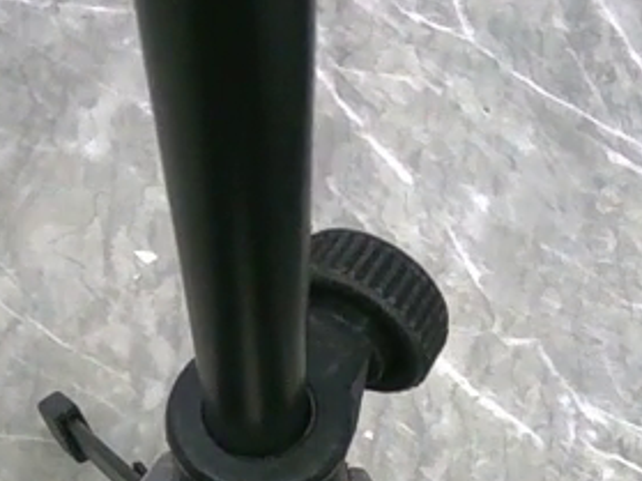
**Question:** What depth does the camera see the spot at [210, 420] at?
**Answer:** 9.6 centimetres

**Question:** Depth to the spot at [63, 265], please.
**Answer:** 30.3 centimetres

**Question:** At what distance from the camera does the collar at [258, 475] appear?
**Answer:** 9.6 centimetres

**Question:** Tell me the distance between the spot at [210, 420] and the collar at [258, 475].
**Answer:** 0.7 centimetres

**Question:** is the spot at [456, 406] nearer to camera compared to the spot at [318, 314]
**Answer:** no

